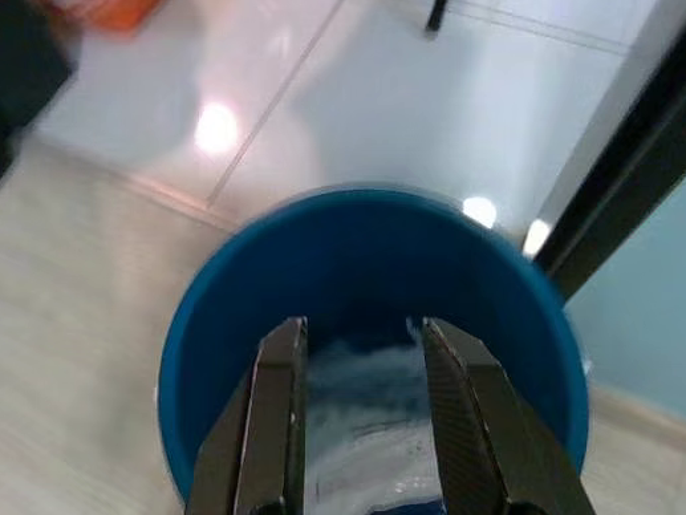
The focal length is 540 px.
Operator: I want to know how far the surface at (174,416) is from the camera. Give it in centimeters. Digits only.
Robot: 36
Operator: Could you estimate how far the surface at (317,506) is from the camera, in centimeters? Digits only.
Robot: 41
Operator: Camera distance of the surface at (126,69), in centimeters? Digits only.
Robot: 91
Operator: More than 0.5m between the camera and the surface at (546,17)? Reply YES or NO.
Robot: YES
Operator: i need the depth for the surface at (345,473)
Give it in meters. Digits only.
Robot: 0.43
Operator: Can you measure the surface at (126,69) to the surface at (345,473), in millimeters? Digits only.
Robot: 777
